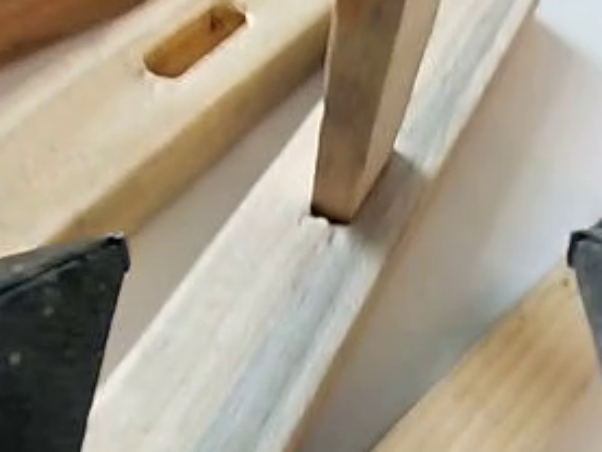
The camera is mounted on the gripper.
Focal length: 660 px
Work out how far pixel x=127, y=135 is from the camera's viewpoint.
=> About 141 millimeters.
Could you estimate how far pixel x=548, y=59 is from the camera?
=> About 197 millimeters.
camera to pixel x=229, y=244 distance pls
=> About 133 millimeters.
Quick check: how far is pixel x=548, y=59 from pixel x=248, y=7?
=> About 96 millimeters.
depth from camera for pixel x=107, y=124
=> About 142 millimeters.
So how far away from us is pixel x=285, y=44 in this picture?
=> About 159 millimeters.
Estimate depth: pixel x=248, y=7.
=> About 163 millimeters.
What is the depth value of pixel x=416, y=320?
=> About 149 millimeters.
